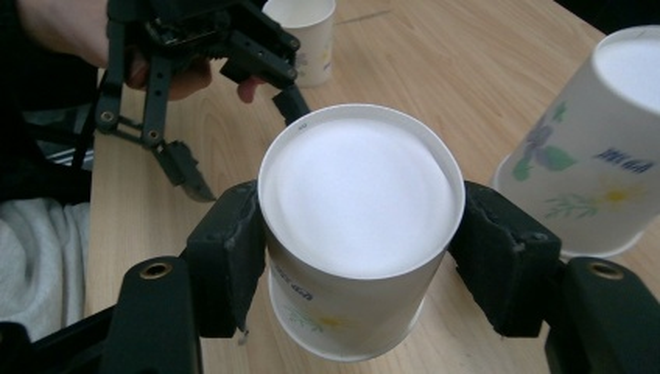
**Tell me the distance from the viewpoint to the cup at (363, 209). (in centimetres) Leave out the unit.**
8.6

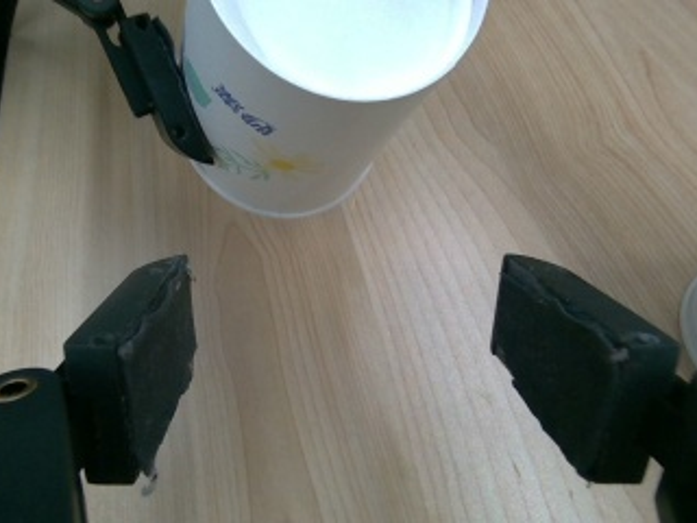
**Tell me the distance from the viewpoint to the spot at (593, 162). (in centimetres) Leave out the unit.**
22.6

